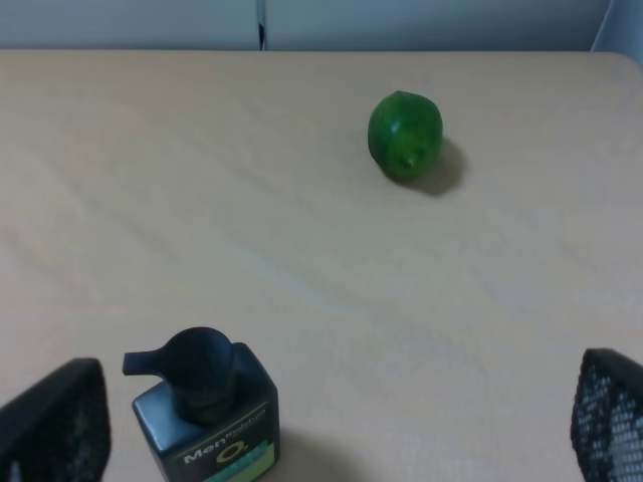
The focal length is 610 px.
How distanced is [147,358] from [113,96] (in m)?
0.41

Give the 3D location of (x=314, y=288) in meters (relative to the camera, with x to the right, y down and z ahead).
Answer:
(-0.007, 0.036, 0.466)

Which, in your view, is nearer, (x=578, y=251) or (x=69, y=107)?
(x=578, y=251)

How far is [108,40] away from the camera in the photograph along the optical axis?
67.4 centimetres

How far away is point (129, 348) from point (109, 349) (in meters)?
0.01

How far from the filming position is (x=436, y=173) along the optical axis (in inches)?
21.71

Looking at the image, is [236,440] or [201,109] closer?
[236,440]

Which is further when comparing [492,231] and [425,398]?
[492,231]

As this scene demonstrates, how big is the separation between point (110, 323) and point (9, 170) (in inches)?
7.70

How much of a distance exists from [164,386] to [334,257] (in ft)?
0.70

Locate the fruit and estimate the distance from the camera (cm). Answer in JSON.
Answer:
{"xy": [406, 135], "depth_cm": 49.9}

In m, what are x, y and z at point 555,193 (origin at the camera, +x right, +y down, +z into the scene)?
(0.203, -0.042, 0.541)

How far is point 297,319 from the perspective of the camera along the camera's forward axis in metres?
0.45

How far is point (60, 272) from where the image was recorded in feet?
1.53

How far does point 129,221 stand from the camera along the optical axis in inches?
19.80

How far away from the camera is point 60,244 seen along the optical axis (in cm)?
48.5

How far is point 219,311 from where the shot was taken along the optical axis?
450mm

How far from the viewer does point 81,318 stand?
0.44 meters
